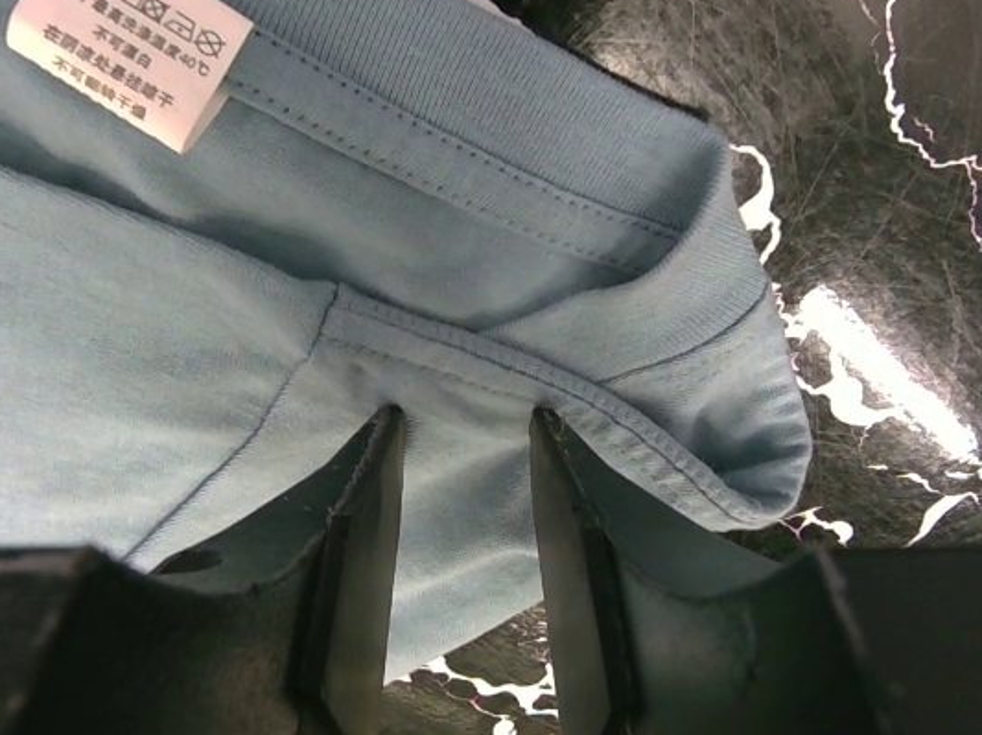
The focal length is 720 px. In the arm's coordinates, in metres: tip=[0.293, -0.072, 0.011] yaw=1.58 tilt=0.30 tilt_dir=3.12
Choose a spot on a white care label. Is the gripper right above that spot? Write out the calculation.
White care label: at (104, 17)
Going straight down, the gripper lands at: (465, 427)
Offset right in the picture ≈ -0.046 m
Offset up in the picture ≈ 0.082 m
Picture right, in the arm's axes = (cos(yaw), sin(yaw)) = (cos(1.58), sin(1.58)) = (-0.009, 1.000)
Picture up, in the arm's axes = (-sin(yaw), cos(yaw)) = (-1.000, -0.009)
Move = offset right × picture right + offset up × picture up = -0.046 × (-0.009, 1.000) + 0.082 × (-1.000, -0.009) = (-0.082, -0.047) m
Target = tip + move = (0.293, -0.072) + (-0.082, -0.047) = (0.211, -0.119) m
Length of the move = √((-0.082)² + (-0.047)²) = 0.095 m
Lined up (within 0.02 m)? 0.095 ≥ 0.02, so no
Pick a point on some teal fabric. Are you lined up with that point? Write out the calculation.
Teal fabric: at (426, 216)
Going straight down, the gripper lands at: (465, 427)
Offset right in the picture ≈ -0.006 m
Offset up in the picture ≈ 0.048 m
Picture right, in the arm's axes = (cos(yaw), sin(yaw)) = (cos(1.58), sin(1.58)) = (-0.009, 1.000)
Picture up, in the arm's axes = (-sin(yaw), cos(yaw)) = (-1.000, -0.009)
Move = offset right × picture right + offset up × picture up = -0.006 × (-0.009, 1.000) + 0.048 × (-1.000, -0.009) = (-0.048, -0.006) m
Target = tip + move = (0.293, -0.072) + (-0.048, -0.006) = (0.245, -0.078) m
Length of the move = √((-0.048)² + (-0.006)²) = 0.048 m
Lined up (within 0.02 m)? 0.048 ≥ 0.02, so no
